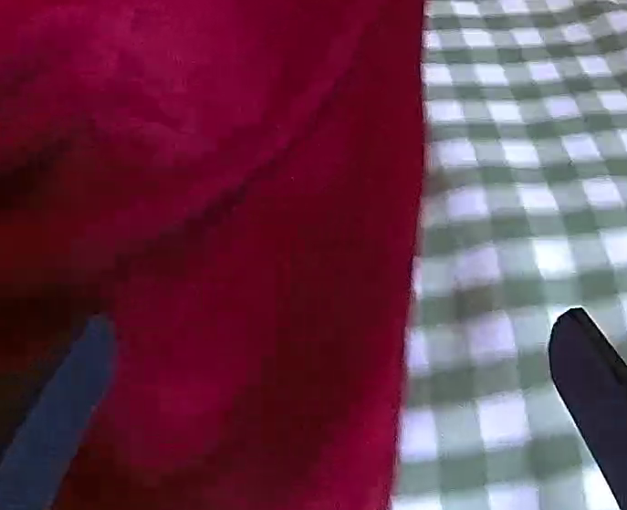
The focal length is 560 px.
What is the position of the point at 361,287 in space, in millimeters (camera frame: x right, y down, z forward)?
(16, 11, 192)

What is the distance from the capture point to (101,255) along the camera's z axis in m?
0.19

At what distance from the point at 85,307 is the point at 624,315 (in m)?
0.19

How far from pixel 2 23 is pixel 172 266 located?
0.489ft

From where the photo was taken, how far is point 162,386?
17.2 centimetres

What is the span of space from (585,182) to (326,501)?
0.16 meters

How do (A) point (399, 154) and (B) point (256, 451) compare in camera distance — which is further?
(A) point (399, 154)

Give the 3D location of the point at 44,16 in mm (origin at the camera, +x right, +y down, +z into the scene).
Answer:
(-124, -103, 218)

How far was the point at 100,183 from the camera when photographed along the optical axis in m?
0.21

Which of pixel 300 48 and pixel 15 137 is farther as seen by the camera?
pixel 300 48

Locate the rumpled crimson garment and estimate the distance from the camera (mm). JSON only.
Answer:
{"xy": [189, 192], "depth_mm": 207}

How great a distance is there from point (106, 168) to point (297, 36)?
117 millimetres

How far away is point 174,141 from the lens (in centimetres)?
22.7

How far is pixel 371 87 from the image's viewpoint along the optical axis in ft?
0.84

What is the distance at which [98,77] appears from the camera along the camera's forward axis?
0.23 m

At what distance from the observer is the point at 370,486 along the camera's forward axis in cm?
14.9

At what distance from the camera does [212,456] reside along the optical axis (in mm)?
165
